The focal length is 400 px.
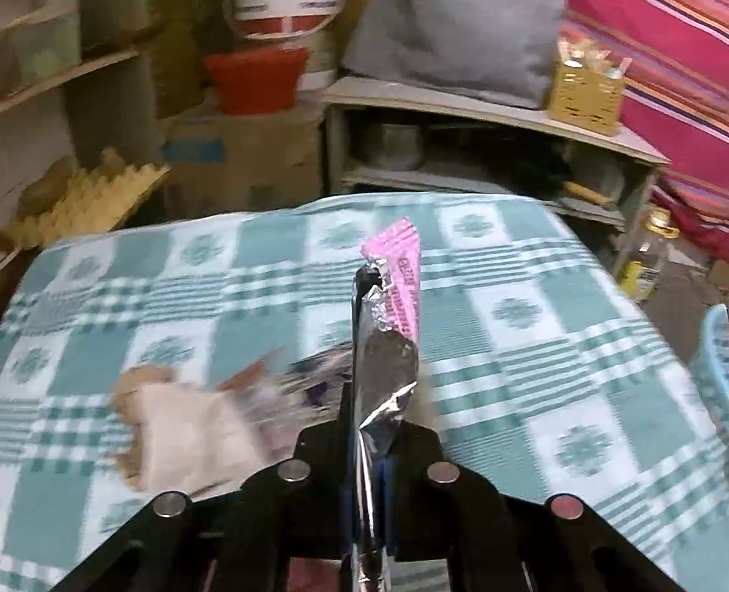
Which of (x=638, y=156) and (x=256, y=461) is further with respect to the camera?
(x=638, y=156)

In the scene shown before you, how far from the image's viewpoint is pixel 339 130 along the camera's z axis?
801 mm

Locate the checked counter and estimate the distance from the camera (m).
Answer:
[549, 364], 0.312 m

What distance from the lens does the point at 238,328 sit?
0.337 metres

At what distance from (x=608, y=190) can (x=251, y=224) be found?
2.695ft

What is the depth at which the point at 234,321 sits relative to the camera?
0.343 metres

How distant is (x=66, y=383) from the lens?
0.274 m

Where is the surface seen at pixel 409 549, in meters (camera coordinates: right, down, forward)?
(0.008, 0.047, 0.063)

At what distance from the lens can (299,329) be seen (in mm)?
339

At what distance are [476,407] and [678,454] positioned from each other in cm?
18.6

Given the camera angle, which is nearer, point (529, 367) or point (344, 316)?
point (529, 367)

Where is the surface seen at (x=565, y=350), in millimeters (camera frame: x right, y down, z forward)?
(180, 49, 323)

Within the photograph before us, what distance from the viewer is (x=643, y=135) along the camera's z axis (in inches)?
37.05

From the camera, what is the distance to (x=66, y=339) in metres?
0.311

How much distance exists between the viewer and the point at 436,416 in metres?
0.276

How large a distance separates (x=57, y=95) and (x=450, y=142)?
1026mm

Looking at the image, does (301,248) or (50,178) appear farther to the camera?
(50,178)

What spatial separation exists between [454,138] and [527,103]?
0.995 feet

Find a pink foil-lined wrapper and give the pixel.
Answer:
[390,332]
